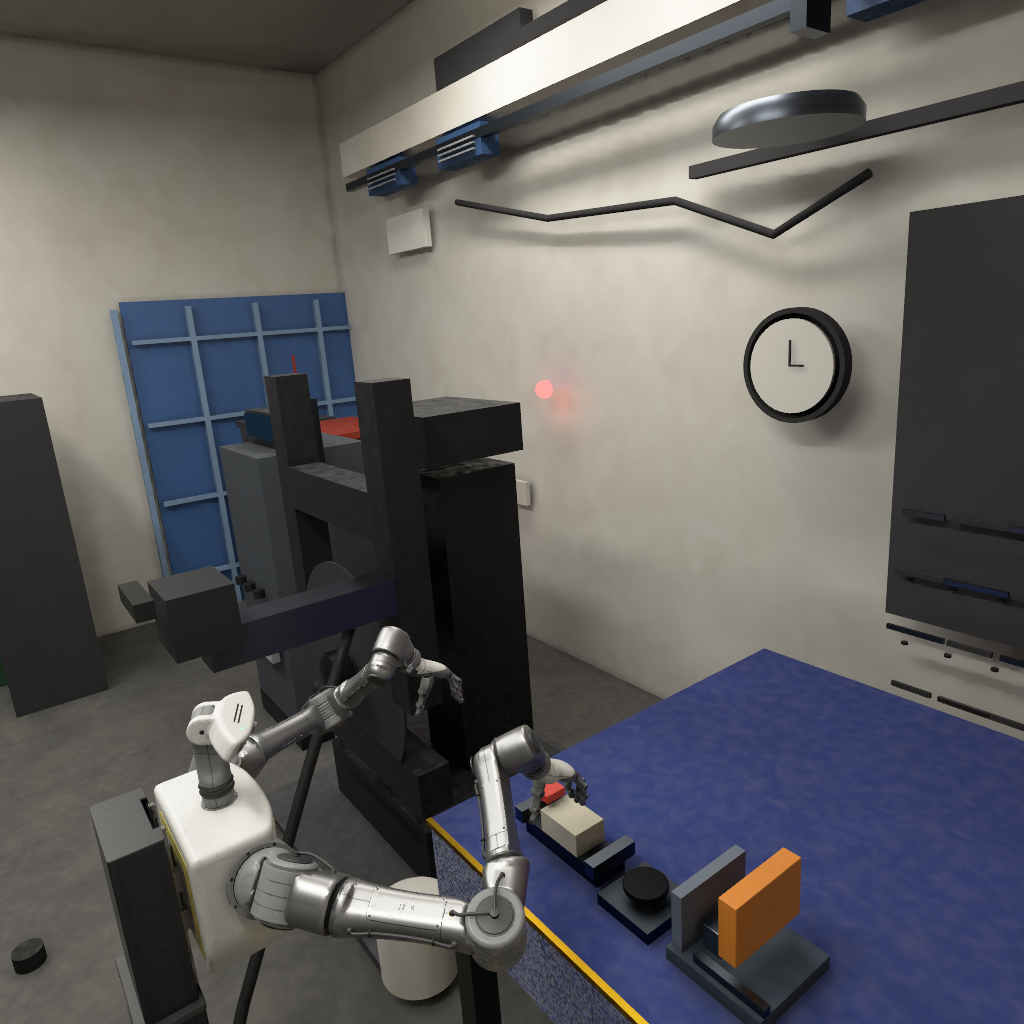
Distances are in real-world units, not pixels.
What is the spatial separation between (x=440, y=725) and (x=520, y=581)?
0.725 meters

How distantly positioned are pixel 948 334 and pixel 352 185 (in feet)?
13.502

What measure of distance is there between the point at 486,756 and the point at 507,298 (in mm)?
3505

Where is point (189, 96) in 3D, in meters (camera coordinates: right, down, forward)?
(-2.328, -3.000, 5.393)

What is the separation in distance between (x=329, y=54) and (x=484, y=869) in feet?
19.318

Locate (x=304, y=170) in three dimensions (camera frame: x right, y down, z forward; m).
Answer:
(-1.656, -2.725, 5.961)

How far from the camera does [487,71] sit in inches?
151.96

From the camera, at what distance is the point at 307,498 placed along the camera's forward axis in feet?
9.520

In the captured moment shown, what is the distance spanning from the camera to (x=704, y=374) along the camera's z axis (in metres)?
3.462

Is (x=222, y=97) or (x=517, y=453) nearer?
(x=517, y=453)

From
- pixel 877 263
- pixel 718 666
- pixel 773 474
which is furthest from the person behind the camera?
pixel 718 666

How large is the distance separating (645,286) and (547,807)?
262.7 centimetres

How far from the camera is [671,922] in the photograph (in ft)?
5.150

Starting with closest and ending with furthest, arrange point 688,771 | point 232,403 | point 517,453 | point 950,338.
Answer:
1. point 688,771
2. point 950,338
3. point 517,453
4. point 232,403

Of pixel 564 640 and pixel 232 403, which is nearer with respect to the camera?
pixel 564 640

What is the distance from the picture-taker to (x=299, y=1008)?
2.419 metres

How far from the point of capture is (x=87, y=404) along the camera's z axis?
5327mm

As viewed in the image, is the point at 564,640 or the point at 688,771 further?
the point at 564,640

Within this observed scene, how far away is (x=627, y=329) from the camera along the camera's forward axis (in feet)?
12.433

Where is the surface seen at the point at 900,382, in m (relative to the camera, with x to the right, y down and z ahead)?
(1.335, -0.445, 2.567)

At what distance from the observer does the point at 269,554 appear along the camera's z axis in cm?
366.3

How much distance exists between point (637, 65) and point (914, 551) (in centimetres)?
220.7

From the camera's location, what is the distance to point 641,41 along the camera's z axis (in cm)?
305.8
